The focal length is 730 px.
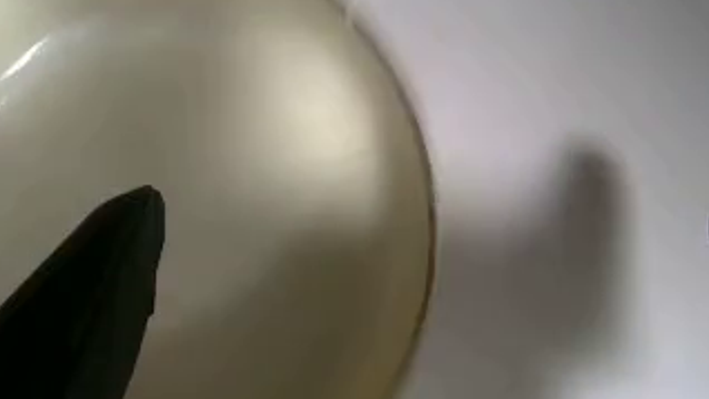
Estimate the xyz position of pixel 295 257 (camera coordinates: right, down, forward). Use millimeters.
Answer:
(-14, 15, 185)

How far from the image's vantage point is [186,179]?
0.191 m

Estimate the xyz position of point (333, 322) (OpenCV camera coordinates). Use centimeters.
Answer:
(-0.5, 3.0, 18.0)

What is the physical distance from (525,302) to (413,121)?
52mm

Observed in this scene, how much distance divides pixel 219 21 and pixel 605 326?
120mm

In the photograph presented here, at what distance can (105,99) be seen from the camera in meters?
0.195

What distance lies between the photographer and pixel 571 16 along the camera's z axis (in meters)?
0.181

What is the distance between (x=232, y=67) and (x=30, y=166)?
0.197ft

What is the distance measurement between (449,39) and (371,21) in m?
0.021

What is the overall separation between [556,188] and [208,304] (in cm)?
9.1

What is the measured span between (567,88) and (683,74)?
0.089ft

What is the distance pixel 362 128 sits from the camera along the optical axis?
0.183 meters

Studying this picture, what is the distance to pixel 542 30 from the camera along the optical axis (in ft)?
0.597

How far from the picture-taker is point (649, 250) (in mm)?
165

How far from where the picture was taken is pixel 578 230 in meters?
0.169

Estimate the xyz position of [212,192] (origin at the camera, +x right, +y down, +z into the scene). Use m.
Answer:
(-0.036, -0.001, 0.190)

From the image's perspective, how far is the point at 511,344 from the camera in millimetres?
168

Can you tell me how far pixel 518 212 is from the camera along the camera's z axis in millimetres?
174
